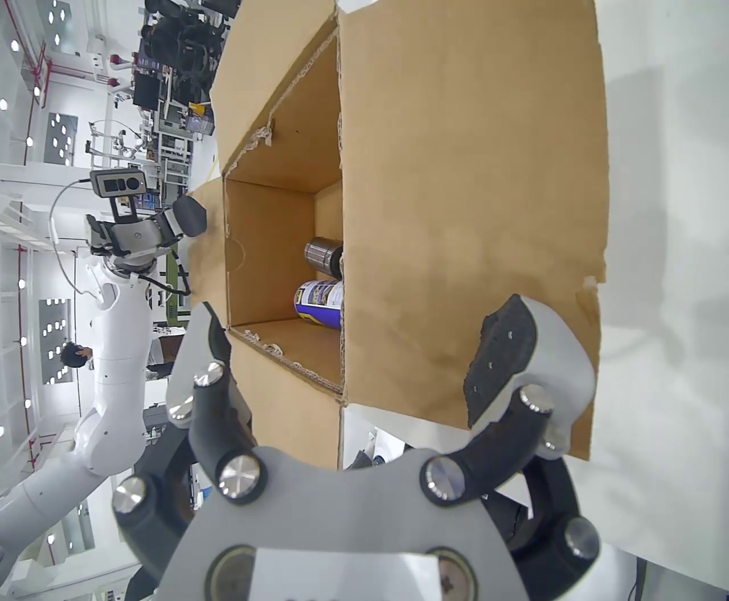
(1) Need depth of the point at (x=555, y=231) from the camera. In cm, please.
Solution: approximately 11.0 centimeters
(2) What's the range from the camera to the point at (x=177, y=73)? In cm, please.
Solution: approximately 359.1 centimeters
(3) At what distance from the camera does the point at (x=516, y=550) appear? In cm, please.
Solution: approximately 6.2 centimeters
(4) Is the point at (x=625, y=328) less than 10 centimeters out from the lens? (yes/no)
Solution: no
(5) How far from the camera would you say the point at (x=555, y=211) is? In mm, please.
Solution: approximately 109 millimeters
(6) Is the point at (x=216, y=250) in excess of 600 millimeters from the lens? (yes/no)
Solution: no
